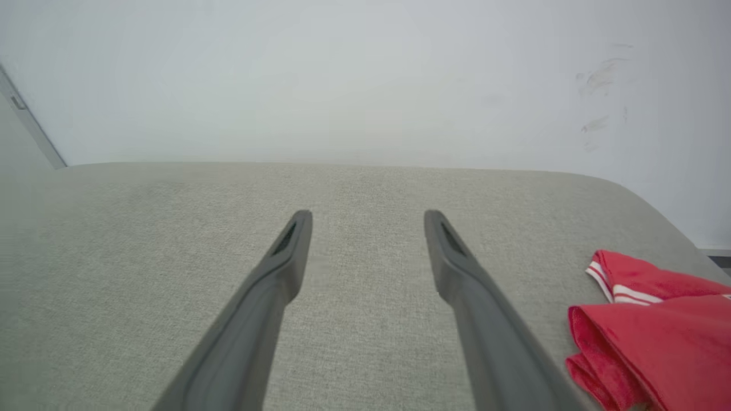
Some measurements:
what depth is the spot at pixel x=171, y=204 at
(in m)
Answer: approx. 0.378 meters
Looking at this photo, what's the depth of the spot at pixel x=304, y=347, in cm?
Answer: approx. 20.9 centimeters
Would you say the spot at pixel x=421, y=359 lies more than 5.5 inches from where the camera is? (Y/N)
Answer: Y
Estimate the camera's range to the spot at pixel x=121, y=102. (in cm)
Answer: approx. 67.1 centimeters
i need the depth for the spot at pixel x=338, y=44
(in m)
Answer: approx. 0.537 meters
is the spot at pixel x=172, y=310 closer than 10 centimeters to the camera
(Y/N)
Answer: N
